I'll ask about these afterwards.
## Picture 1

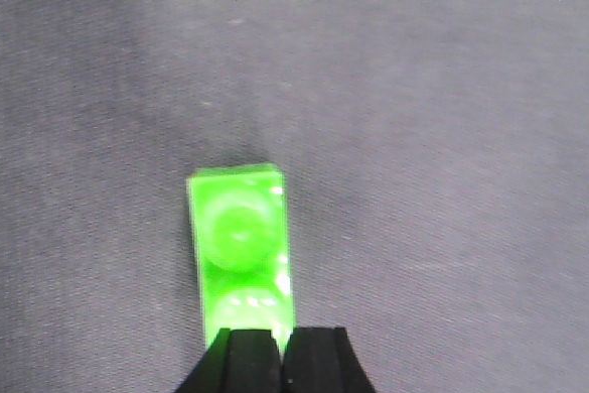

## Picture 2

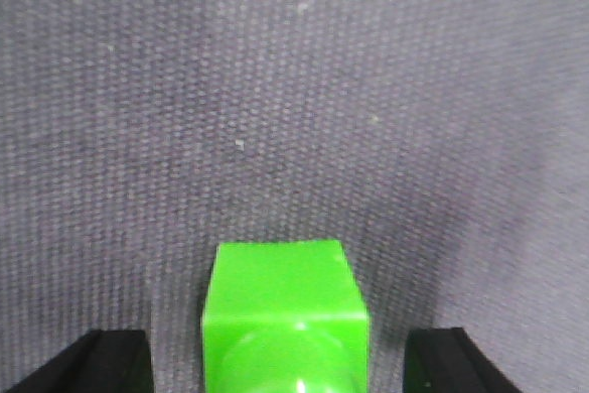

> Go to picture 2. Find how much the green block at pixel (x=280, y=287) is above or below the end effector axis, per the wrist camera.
Up: 2.3 centimeters.
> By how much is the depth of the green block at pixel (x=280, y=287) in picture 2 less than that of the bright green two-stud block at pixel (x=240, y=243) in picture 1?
6.3 centimeters.
